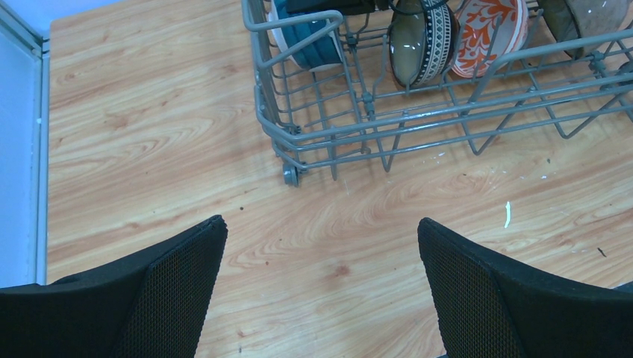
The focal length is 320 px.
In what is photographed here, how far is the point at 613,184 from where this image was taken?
387 millimetres

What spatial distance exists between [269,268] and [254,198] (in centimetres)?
9.3

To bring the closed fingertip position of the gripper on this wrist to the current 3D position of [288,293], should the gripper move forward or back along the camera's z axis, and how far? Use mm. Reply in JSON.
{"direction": "forward", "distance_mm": 216}

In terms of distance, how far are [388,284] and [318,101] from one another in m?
0.264

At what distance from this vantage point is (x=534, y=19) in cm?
48.0

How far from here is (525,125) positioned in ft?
1.364

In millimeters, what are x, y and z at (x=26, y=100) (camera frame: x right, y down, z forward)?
(-496, -138, 534)

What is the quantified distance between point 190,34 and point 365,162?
37.7 cm

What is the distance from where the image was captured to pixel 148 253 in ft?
0.323

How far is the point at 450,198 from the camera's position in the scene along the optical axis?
395 millimetres

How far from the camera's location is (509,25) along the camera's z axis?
35.9 centimetres

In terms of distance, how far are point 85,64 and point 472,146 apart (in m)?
0.619

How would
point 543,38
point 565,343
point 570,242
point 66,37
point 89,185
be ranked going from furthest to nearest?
1. point 66,37
2. point 543,38
3. point 89,185
4. point 570,242
5. point 565,343

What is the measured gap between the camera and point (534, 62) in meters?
0.465

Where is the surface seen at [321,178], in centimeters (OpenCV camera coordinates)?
(-0.1, -0.5, 41.9)

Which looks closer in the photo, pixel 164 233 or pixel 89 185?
pixel 164 233

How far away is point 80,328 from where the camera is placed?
0.062 meters

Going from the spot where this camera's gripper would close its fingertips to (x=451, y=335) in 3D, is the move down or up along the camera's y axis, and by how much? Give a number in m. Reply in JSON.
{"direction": "down", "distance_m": 0.035}

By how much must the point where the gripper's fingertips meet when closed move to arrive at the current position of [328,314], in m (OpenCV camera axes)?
(0.008, 0.127, 0.205)

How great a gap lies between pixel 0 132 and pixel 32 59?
18.5cm

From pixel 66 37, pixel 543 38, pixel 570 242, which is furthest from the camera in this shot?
pixel 66 37

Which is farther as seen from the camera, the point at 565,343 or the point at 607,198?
the point at 607,198

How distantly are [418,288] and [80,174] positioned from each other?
0.473 m

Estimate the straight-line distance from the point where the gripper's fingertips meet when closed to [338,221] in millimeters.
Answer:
248

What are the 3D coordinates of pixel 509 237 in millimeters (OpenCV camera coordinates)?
(218, 64, 372)

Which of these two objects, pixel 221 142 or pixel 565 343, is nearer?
pixel 565 343

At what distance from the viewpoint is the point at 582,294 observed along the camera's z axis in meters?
0.064
